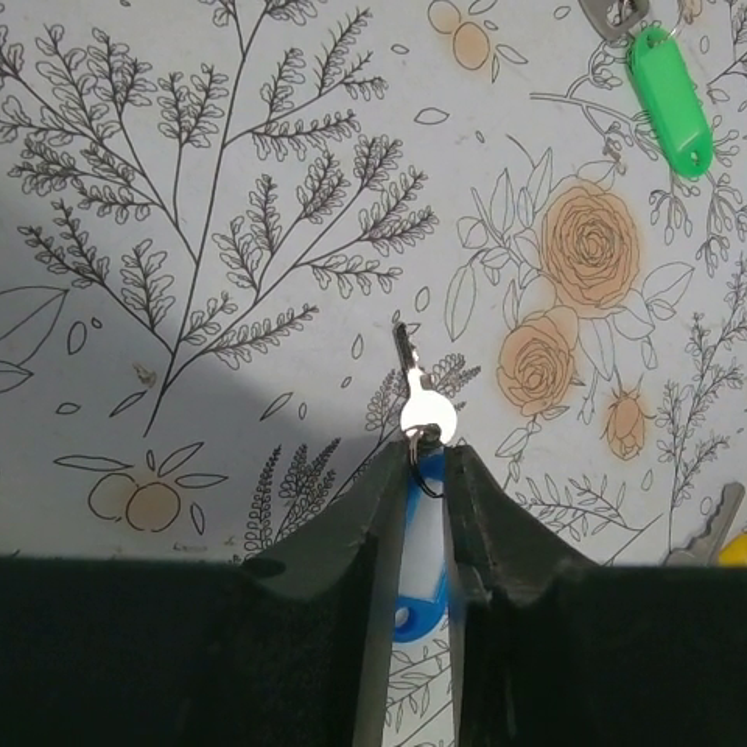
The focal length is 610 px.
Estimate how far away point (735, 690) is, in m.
0.03
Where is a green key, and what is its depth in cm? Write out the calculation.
Location: (659, 70)
Opposite edges: (642, 31), (700, 175)
Size in pixels = sqrt((700 - 642)**2 + (175 - 31)**2) = 155 px
Real size ~ 4.9 cm
Depth = focal length * real size / size in pixels = 610 * 4.9 / 155 = 19.3 cm
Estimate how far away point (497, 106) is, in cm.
16.5
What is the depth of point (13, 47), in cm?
11.4
